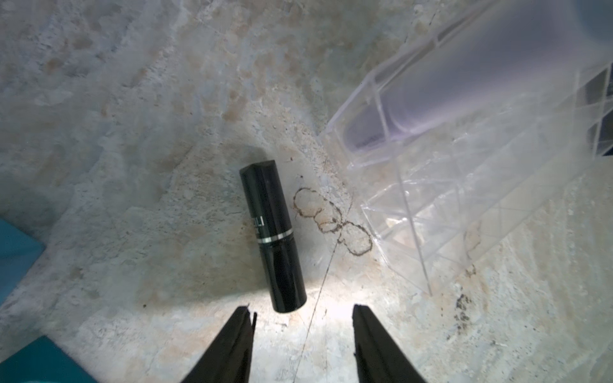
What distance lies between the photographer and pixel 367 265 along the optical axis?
14.0 cm

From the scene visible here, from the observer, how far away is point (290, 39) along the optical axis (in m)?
0.13

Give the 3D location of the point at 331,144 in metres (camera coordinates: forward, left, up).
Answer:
(0.133, -0.018, 0.029)

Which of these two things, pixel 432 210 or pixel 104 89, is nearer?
pixel 104 89

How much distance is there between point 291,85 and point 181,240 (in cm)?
10.5

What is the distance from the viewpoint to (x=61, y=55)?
0.355 ft

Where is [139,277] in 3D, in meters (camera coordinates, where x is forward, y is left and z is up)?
(0.118, 0.090, -0.042)

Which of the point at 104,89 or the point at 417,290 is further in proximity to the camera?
the point at 417,290

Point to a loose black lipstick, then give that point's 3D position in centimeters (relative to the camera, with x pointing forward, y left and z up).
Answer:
(271,237), at (11.1, 1.6, -2.0)

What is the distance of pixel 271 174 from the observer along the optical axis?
112mm

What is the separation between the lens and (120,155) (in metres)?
0.11

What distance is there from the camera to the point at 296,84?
128 millimetres

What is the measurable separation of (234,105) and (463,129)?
15.1 centimetres

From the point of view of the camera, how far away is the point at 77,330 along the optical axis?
0.11m

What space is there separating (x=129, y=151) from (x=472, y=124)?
0.700ft

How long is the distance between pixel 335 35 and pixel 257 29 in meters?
0.05

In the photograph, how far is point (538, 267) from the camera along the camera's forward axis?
0.16 metres

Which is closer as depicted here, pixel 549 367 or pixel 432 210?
pixel 432 210
